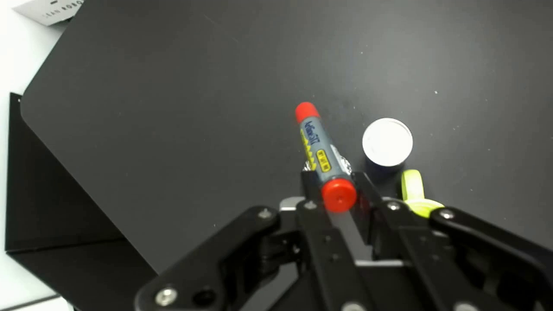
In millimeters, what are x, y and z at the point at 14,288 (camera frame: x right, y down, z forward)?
(-705, 353, 851)

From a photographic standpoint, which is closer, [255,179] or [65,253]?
[255,179]

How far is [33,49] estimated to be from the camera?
3.350 feet

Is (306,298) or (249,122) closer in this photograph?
(306,298)

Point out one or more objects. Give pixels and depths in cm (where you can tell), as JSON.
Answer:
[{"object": "marker", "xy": [317, 144]}, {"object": "mug cup", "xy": [421, 206], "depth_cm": 34.5}, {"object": "counter", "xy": [194, 121], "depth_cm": 55.7}]

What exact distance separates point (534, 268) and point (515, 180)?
0.381 meters

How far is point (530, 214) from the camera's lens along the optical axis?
391 millimetres

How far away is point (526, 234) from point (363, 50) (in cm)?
32.5

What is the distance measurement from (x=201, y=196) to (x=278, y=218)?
1.416 feet

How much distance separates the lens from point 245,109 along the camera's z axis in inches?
20.87

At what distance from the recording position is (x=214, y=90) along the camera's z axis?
0.554 m

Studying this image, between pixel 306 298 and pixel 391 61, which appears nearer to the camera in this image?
pixel 306 298

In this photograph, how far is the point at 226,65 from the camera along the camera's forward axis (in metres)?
0.554

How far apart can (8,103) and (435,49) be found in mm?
1094

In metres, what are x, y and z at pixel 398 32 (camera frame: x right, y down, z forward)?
(0.178, -0.185, 0.470)

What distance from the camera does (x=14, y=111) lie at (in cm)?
91.1

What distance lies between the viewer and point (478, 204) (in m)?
0.409

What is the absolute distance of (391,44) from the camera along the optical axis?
0.471m
